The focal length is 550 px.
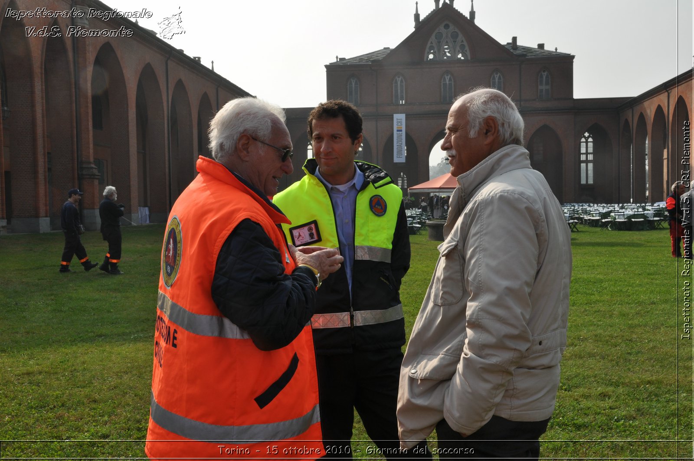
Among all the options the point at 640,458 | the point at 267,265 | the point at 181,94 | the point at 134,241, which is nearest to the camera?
the point at 267,265

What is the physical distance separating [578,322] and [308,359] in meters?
6.11

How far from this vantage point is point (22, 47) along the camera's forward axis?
19812 mm

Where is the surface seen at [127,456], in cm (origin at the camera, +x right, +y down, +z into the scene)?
(-149, 154, 372)

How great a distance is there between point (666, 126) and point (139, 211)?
115 ft

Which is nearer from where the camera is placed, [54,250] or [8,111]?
[54,250]

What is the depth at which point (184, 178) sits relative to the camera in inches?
1490

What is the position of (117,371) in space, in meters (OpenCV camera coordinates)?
(-2.32, 1.43, 5.52)

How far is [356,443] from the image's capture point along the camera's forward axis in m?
3.92

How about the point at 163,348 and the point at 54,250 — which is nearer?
the point at 163,348

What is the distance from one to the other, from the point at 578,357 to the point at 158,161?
30570mm

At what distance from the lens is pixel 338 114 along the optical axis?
2.93 metres

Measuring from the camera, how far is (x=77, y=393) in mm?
4926

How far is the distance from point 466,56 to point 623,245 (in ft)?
101

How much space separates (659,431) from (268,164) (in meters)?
3.53

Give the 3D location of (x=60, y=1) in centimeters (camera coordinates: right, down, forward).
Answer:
(-1086, -868, 2075)

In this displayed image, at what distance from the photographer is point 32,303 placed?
29.4 ft

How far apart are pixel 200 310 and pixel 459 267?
0.91 meters

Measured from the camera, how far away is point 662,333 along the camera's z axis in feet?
21.4

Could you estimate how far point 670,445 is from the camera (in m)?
3.70

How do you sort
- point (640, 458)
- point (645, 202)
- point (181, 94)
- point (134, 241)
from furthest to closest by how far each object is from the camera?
point (645, 202) → point (181, 94) → point (134, 241) → point (640, 458)

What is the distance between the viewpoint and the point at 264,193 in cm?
216

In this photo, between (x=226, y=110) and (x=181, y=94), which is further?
(x=181, y=94)
